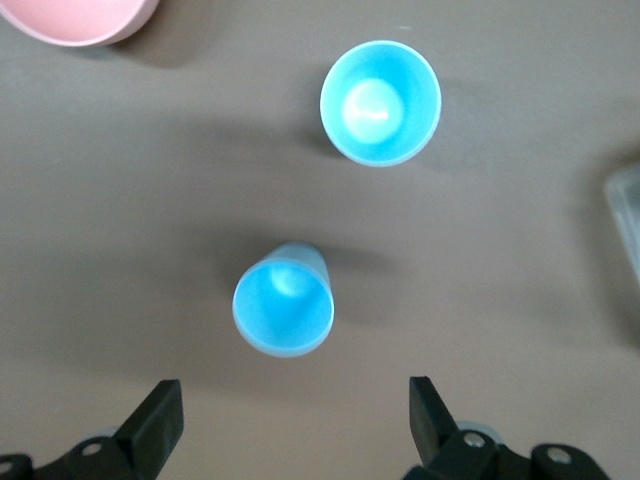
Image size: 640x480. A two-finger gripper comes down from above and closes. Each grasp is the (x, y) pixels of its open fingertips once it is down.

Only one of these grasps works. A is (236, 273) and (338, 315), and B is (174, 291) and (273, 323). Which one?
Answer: A

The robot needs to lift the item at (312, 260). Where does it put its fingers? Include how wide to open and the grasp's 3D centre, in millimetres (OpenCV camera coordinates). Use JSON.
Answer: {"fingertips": [[234, 279], [337, 319]], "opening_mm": 90, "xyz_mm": [-30, 48, 318]}

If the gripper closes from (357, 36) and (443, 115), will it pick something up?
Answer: Yes

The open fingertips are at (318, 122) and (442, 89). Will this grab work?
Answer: Yes

